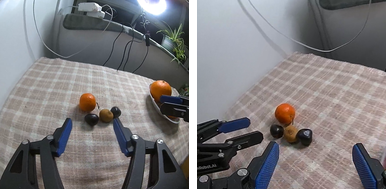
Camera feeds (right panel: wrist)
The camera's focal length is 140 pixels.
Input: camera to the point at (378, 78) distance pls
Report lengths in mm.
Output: 252
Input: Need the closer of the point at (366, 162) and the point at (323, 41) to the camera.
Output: point at (366, 162)
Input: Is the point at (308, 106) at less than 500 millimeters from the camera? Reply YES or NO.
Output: YES.
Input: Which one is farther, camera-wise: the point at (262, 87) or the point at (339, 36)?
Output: point at (339, 36)
